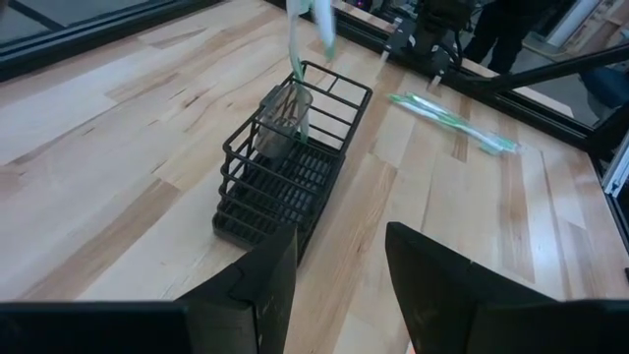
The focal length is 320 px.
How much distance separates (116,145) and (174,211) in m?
0.097

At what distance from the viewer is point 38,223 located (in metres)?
0.239

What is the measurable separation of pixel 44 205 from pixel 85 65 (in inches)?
7.94

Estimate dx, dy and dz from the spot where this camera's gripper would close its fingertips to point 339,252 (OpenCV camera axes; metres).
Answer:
(0.011, 0.048, 0.186)

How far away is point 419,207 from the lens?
0.362 meters

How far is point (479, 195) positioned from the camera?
407 millimetres

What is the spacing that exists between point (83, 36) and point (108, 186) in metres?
0.229

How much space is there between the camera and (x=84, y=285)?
0.220 m

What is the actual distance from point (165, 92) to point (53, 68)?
11.8 centimetres

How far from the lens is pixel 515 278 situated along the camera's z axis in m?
0.331

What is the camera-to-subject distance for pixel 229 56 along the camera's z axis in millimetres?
464

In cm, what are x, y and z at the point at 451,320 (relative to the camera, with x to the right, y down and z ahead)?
(2.8, 2.9, 6.6)

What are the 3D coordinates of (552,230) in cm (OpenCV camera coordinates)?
(30.1, 6.4, 40.1)

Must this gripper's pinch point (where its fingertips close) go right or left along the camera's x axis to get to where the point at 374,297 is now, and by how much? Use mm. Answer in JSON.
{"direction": "right", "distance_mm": 40}

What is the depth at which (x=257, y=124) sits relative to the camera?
0.234 meters

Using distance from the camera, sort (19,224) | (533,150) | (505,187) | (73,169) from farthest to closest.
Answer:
(533,150)
(505,187)
(73,169)
(19,224)

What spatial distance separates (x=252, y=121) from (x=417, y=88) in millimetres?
420

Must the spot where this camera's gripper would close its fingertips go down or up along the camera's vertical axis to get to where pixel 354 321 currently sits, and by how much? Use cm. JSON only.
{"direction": "down", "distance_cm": 9.5}

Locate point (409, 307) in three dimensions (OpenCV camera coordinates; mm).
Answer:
(26, 35, 88)

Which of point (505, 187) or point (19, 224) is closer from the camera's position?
point (19, 224)

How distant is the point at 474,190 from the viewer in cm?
41.3

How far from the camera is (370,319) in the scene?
261mm

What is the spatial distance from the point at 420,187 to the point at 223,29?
0.394 m

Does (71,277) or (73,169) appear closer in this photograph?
(71,277)

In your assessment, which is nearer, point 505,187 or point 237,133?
point 237,133

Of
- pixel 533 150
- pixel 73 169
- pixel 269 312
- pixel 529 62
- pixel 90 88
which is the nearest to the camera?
pixel 269 312

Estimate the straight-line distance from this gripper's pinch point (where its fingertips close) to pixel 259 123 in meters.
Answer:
0.147
